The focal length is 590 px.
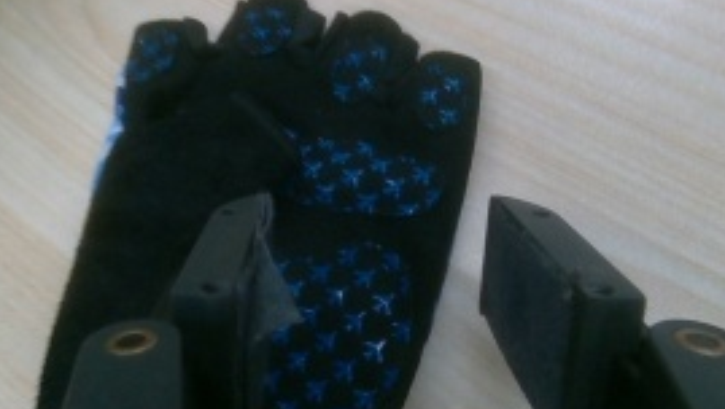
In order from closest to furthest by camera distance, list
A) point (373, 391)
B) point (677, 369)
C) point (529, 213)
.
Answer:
point (677, 369) → point (529, 213) → point (373, 391)

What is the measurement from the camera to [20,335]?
0.14m

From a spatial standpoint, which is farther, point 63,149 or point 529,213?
point 63,149

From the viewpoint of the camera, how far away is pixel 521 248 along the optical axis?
8.7cm

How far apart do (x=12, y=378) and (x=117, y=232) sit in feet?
0.16

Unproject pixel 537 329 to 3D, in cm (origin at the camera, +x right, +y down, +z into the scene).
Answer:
(2.4, 1.7, 8.1)

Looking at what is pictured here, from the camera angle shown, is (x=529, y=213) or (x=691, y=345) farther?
(x=529, y=213)

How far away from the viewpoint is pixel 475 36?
5.94 inches

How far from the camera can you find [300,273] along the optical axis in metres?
0.11

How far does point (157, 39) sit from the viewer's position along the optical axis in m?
0.14

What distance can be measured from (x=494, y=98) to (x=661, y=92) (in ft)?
0.12

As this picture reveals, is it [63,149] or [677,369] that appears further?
[63,149]

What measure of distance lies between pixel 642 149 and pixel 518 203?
0.184ft

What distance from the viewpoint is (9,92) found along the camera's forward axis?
16.0 cm

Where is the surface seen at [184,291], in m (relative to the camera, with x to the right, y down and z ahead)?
(-0.021, 0.011, 0.069)

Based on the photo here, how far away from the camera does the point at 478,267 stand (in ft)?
0.43

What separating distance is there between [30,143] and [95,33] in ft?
0.12

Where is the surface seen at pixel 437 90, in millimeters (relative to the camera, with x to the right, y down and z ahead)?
(17, -26, 134)

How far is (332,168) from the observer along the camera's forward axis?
0.13 meters

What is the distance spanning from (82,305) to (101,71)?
81 millimetres

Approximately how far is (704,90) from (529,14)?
44 millimetres

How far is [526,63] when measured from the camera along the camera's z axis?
0.15 metres

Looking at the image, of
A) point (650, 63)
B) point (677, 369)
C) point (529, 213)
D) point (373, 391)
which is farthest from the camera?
point (650, 63)
